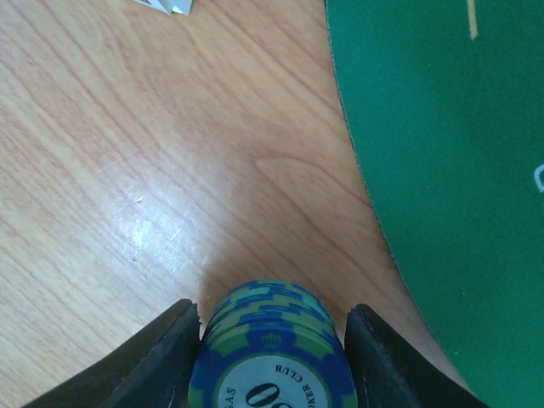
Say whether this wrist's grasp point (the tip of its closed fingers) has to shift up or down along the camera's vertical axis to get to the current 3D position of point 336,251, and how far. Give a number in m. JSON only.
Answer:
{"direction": "up", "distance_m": 0.020}

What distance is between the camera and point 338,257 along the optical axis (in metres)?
0.10

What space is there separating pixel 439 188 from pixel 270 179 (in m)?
0.05

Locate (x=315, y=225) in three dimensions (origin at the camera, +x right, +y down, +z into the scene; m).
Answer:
(0.013, 0.007, 0.097)

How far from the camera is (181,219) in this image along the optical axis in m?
0.10

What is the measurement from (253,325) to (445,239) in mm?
59

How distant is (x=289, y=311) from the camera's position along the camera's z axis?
0.08 m

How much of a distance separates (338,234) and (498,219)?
0.145 feet

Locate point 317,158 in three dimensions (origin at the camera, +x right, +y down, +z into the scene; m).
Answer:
(0.013, -0.013, 0.094)

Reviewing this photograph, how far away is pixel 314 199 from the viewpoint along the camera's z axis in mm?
96

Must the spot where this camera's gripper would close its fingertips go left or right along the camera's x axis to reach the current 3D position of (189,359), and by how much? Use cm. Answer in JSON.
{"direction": "left", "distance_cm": 2.2}

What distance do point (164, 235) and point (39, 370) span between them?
0.07 metres

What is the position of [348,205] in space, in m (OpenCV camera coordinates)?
(0.022, 0.001, 0.096)

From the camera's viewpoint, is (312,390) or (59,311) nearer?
(312,390)

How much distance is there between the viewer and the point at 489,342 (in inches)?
3.84

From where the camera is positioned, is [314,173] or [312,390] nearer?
[312,390]

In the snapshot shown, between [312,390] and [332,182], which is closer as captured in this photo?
[312,390]

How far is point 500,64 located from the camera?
8.6cm

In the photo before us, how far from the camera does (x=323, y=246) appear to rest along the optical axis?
9.8cm

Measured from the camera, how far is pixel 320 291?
0.10 meters

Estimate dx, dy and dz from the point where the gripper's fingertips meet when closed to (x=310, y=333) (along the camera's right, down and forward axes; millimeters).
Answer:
(8, -4, -20)

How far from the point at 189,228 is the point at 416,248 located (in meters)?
0.07

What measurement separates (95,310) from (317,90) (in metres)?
0.10

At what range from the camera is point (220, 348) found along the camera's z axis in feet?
0.24

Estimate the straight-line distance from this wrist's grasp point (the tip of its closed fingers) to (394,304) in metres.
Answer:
0.04
